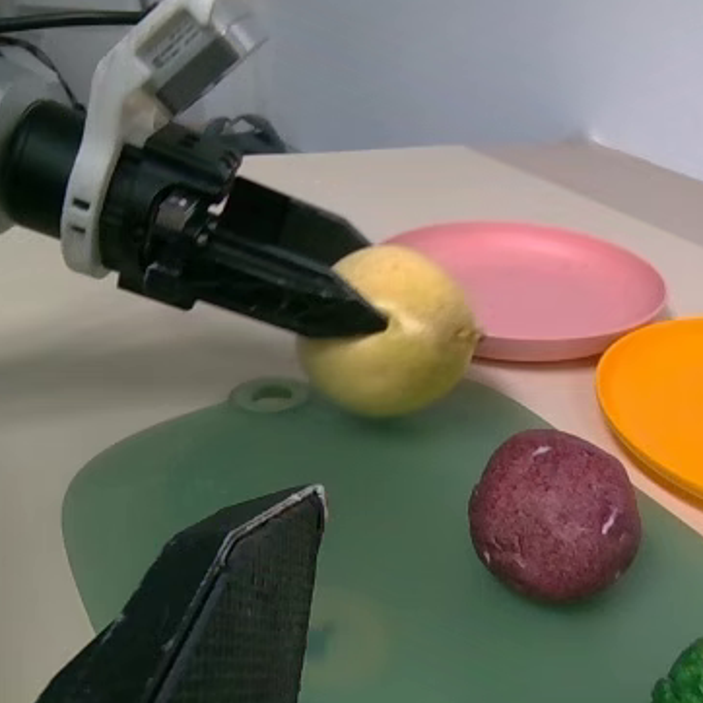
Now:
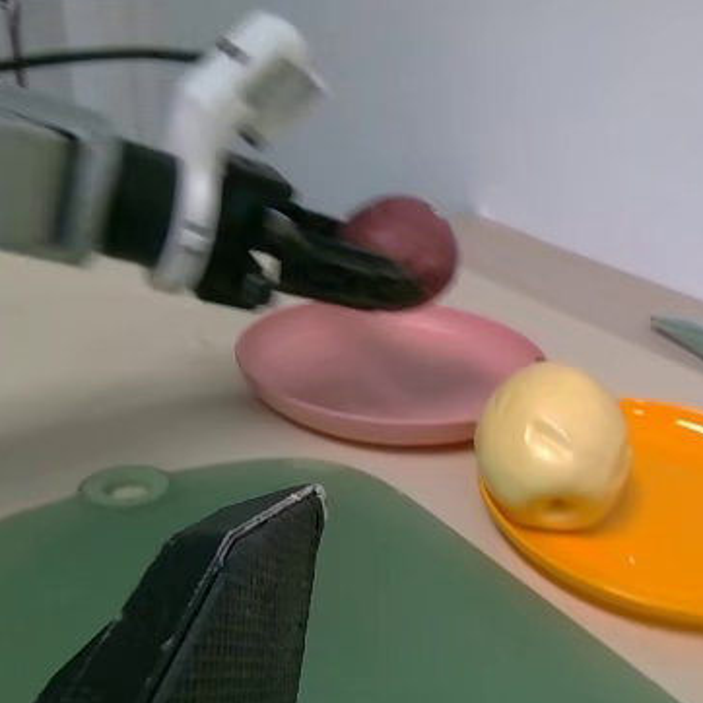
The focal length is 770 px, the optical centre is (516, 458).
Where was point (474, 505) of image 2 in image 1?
[597, 419]
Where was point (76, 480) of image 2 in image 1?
[234, 391]
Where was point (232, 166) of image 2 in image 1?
moved
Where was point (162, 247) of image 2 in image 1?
moved
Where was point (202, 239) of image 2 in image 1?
moved
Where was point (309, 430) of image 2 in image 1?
hidden
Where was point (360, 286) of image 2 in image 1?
moved
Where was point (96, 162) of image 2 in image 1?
moved
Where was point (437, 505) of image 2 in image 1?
[560, 419]
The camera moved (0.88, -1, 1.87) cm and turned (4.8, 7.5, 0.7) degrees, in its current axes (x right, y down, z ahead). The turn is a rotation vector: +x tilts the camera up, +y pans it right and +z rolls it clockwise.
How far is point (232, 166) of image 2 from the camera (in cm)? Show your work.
Match in image 1: it moved, so can't triangulate
Estimated depth ≈ 32.2 cm
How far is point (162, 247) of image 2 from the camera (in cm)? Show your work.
Match in image 1: it moved, so can't triangulate
Estimated depth ≈ 31.3 cm
